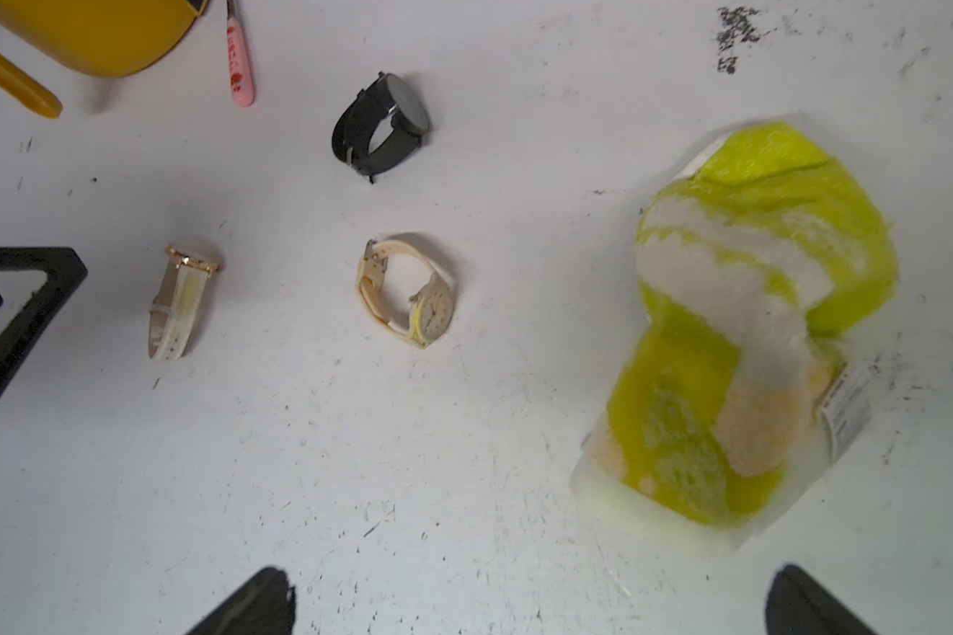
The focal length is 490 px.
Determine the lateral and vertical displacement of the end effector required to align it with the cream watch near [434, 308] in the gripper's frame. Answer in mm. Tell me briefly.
Move 57 mm to the left and 33 mm down.
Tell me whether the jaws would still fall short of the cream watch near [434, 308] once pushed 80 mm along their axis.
Yes.
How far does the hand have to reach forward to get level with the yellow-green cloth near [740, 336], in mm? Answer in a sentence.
Counting only the direction the gripper points, the yellow-green cloth near [740, 336] is ahead of the jaw tips by 64 mm.
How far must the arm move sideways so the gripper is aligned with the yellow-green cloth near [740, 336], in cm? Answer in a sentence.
Seen from the wrist camera, the yellow-green cloth near [740, 336] is offset from the fingertips by 6.1 cm to the right.
